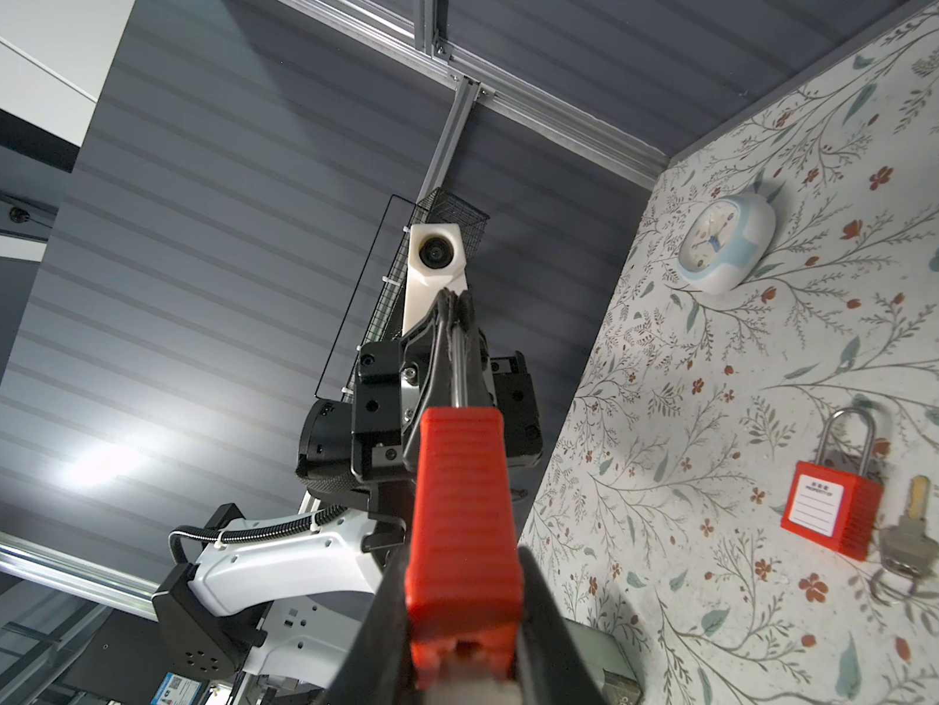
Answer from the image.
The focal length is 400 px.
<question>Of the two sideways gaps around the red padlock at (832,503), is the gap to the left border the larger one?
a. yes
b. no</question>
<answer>a</answer>
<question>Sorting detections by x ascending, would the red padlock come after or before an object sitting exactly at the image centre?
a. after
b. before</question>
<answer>a</answer>
